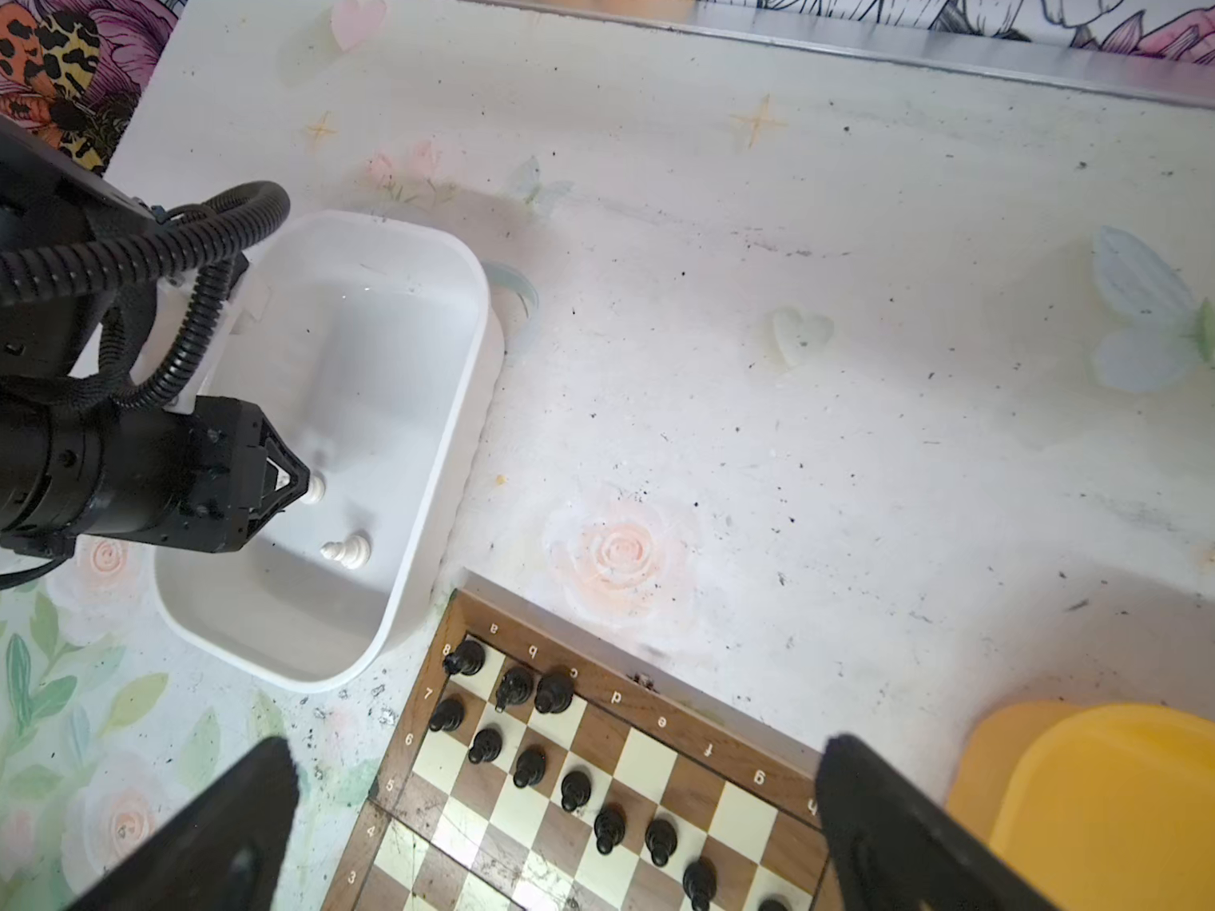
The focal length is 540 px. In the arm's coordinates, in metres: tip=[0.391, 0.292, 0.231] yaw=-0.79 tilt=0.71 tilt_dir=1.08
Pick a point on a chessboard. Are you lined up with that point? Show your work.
Chessboard: pixel (574, 785)
Going straight down, the gripper lands at: (647, 633)
Gap right in the image: about -0.039 m
Gap up in the image: about -0.070 m
Image right, in the arm's axes = (cos(yaw), sin(yaw)) = (cos(-0.79), sin(-0.79)) = (0.704, -0.710)
Image up, in the arm's axes = (-sin(yaw), cos(yaw)) = (0.710, 0.704)
Move = gap right * image right + gap up * image up = -0.039 * (0.704, -0.710) + (-0.070) * (0.710, 0.704) = (-0.077, -0.022) m
Goal = tip + move = (0.391, 0.292) + (-0.077, -0.022) = (0.314, 0.270) m
Distance to move = sqrt((-0.077)^2 + (-0.022)^2) = 0.080 m
Lined up (within 0.02 m)? 0.080 >= 0.02, so no
